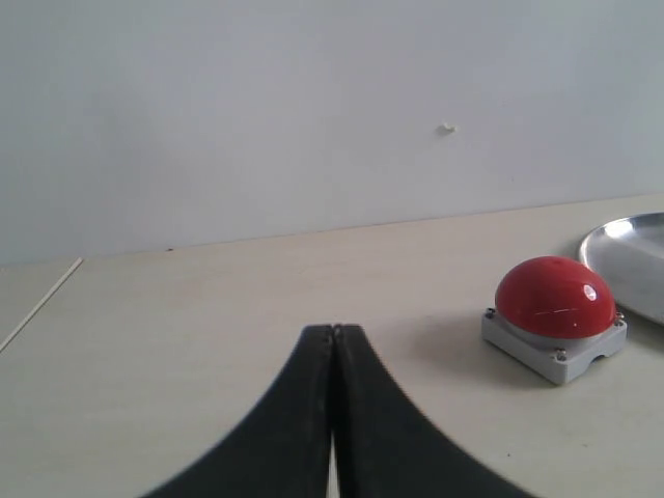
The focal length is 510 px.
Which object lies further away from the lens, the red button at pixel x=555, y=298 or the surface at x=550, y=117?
the surface at x=550, y=117
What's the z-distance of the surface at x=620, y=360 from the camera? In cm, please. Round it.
roughly 42 centimetres
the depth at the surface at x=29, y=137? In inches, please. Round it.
roughly 25 inches
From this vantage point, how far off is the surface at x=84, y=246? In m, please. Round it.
roughly 0.71 metres
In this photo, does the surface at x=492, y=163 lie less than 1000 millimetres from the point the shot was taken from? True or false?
true
